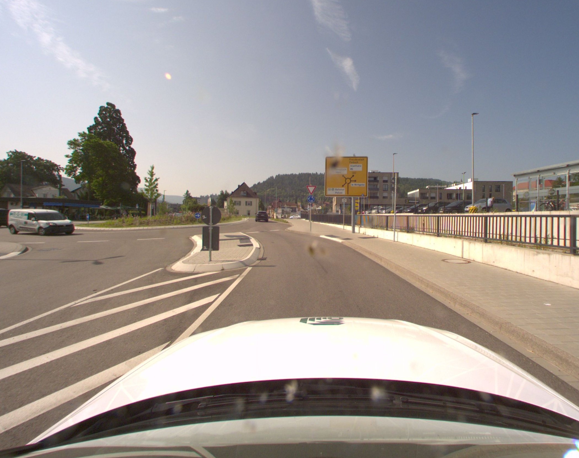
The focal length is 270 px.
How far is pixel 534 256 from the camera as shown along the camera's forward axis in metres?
5.34

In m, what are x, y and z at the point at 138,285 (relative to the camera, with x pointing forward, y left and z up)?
(6.37, 3.27, -1.21)

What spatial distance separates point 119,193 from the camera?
6057cm

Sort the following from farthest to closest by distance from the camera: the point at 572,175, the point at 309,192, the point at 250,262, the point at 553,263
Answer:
the point at 309,192 > the point at 572,175 > the point at 250,262 > the point at 553,263

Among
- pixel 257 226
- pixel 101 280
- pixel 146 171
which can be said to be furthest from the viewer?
pixel 146 171

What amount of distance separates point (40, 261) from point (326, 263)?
9.87 m

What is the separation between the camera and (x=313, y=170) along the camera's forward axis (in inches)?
752

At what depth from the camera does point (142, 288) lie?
6.08m

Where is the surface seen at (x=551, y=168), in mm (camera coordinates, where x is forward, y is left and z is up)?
(14107, -15650, 3544)

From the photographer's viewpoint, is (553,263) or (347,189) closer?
(553,263)

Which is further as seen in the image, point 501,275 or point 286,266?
point 286,266

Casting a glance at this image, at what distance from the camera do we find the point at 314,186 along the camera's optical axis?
21.1m

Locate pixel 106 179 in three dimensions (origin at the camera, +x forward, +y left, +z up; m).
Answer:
(60.56, 38.10, 10.51)

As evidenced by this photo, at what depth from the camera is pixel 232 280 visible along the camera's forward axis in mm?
6464

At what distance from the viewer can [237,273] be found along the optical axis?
7.16 metres

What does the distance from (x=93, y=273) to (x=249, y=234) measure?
12010 mm

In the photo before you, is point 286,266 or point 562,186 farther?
point 562,186

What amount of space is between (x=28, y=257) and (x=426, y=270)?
14.1 m

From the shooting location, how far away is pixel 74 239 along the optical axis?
18.0 meters

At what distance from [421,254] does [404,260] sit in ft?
4.94

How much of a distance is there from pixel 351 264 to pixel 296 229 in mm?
16466

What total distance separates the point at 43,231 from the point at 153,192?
46.3 ft

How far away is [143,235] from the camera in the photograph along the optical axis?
20508 mm
